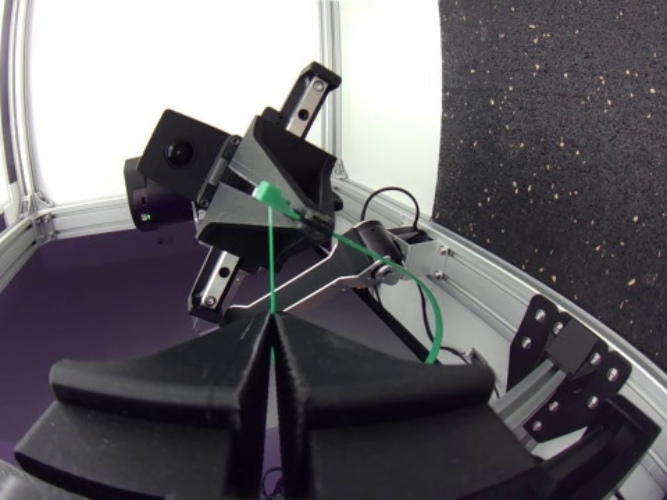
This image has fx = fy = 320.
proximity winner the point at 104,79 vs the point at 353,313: point at 104,79
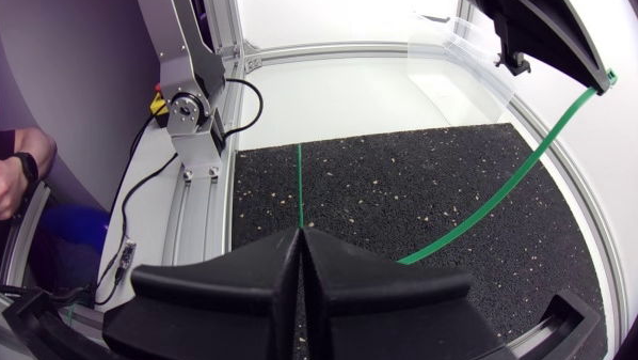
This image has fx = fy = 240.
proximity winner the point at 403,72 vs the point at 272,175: point at 272,175
